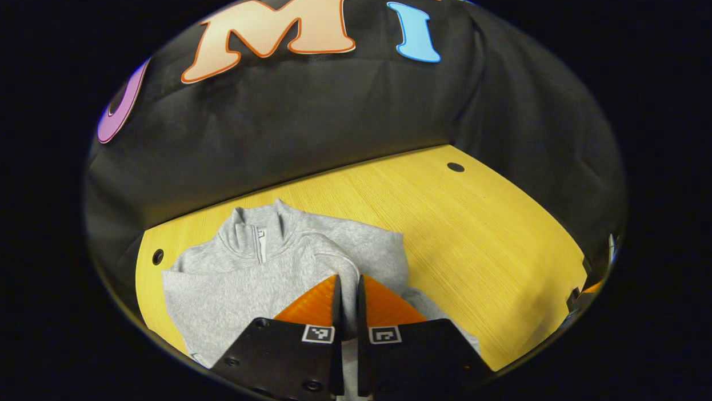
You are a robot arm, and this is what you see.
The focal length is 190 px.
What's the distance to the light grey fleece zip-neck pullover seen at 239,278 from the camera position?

0.218 m

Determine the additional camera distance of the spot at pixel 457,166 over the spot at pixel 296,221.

0.180 m

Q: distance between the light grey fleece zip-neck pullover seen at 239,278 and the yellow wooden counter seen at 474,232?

0.429 m

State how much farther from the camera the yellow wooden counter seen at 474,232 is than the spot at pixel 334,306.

0.213 m

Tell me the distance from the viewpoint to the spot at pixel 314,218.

0.317 m

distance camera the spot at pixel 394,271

0.225 m

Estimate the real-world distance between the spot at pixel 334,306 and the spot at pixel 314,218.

0.238 m

